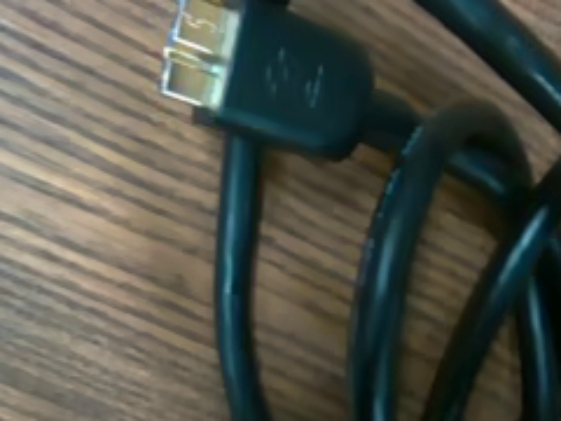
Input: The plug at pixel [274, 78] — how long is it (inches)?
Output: 1.1 inches
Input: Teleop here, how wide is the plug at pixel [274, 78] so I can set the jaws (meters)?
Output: 0.016 meters
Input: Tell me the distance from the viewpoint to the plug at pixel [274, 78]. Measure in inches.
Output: 3.8 inches
